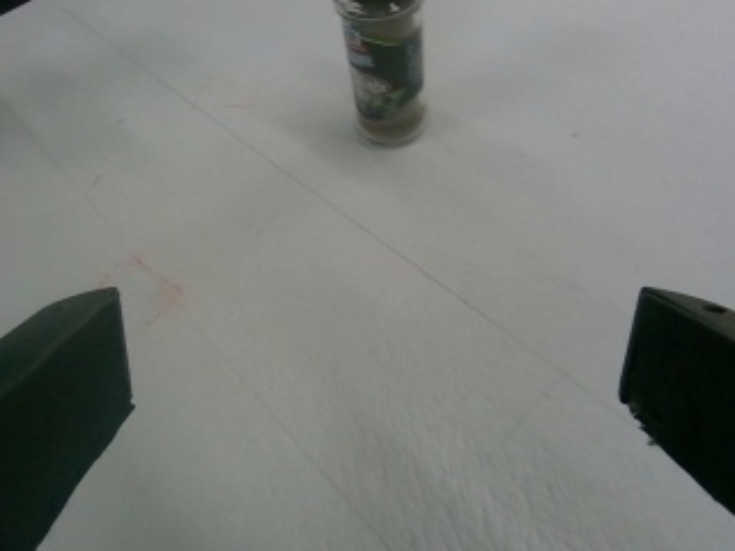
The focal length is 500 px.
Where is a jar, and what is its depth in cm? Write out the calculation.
Position in the image: (384, 72)
Endpoints: (350, 73), (423, 73)
Size in the image = 423 - 350 = 73 px
Physical size ~ 3.7 cm
Depth = focal length * physical size / size in the image = 500 * 3.7 / 73 = 25.3 cm
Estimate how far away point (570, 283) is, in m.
0.216
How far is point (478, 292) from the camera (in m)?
0.220
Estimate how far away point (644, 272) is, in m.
0.212
